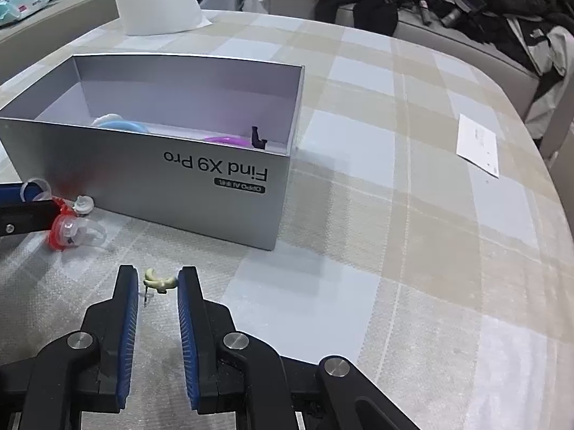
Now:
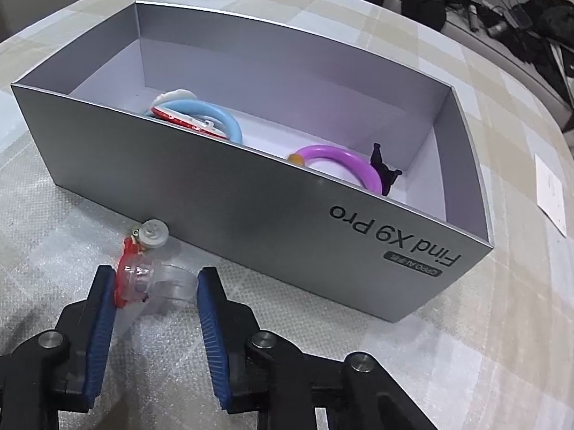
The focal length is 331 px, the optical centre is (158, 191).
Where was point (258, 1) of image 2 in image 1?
[193, 37]
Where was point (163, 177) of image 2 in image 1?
[81, 161]
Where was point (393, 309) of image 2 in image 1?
[260, 237]
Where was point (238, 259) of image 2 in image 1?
[144, 217]
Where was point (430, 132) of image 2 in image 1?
[294, 107]
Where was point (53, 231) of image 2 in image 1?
hidden
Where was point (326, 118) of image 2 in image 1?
[217, 116]
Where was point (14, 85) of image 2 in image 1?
out of view
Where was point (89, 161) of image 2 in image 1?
[41, 161]
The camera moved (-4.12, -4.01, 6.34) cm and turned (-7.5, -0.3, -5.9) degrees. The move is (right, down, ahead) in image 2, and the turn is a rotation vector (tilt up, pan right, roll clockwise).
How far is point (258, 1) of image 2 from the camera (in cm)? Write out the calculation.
Same point in image 1: (193, 37)
Lens distortion: too large to triangulate
Estimated depth ≈ 32.8 cm
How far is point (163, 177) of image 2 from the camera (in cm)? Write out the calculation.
Same point in image 1: (81, 161)
Lens distortion: small
Without the rotation = (81, 161) rotated by (7.5, 0.3, 5.9) degrees = (87, 109)
Disparity in x = 87 - 163 = -76 px
Pixels from centre = 87 - 158 = -71 px
Depth = (focal length × move right - pixels from centre × move ahead) / disparity = (331 × (-4.12) - (-71) × 6.34) / (-76) = (-1363.72 - (-450.14)) / (-76) = -913.58 / (-76) = 12.0 cm
